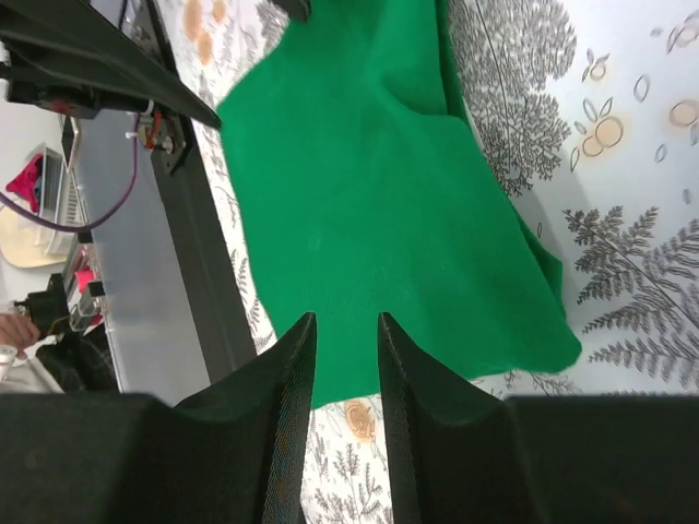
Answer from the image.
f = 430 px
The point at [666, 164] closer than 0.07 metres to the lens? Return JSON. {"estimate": false}
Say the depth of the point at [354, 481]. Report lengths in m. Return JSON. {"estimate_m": 0.316}
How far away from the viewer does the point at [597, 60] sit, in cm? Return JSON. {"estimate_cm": 16.9}
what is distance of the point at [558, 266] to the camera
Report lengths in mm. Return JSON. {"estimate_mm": 180}
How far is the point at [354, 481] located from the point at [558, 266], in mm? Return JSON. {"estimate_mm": 226}
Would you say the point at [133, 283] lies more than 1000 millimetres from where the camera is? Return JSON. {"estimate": false}
